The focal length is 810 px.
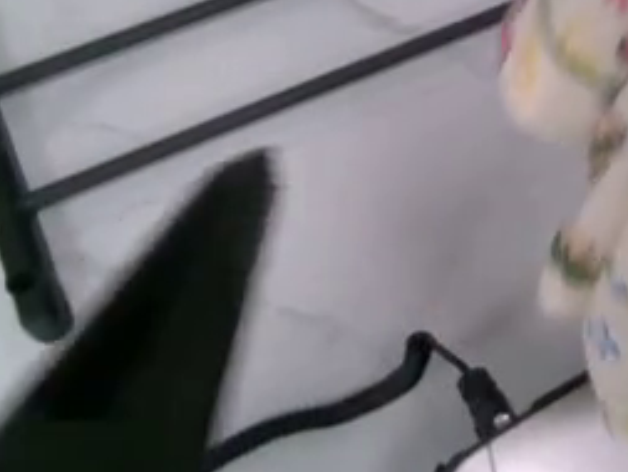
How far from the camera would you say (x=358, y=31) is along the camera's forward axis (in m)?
0.93

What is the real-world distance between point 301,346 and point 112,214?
23.7 cm

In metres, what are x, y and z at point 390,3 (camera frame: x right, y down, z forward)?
(0.091, -0.270, 0.932)

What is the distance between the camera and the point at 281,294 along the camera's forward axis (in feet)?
2.73

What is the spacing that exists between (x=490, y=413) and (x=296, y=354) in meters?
0.29

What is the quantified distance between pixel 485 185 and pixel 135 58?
1.339 ft

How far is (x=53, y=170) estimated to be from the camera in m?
0.90

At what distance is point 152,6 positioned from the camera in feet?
3.13

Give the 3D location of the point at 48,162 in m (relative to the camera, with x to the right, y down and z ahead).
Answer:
(-0.266, -0.077, 0.900)

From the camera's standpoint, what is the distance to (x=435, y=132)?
0.88 meters

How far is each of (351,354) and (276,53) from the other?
0.35 m

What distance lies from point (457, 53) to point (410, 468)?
1.490 ft

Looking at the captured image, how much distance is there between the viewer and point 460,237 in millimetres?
836

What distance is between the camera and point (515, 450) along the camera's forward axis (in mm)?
516

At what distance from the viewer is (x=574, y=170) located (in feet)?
2.75

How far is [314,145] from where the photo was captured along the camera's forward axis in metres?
0.88

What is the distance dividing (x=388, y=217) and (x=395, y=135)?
0.10 metres

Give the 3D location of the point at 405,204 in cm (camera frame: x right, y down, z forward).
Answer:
(9.9, -3.2, 85.2)
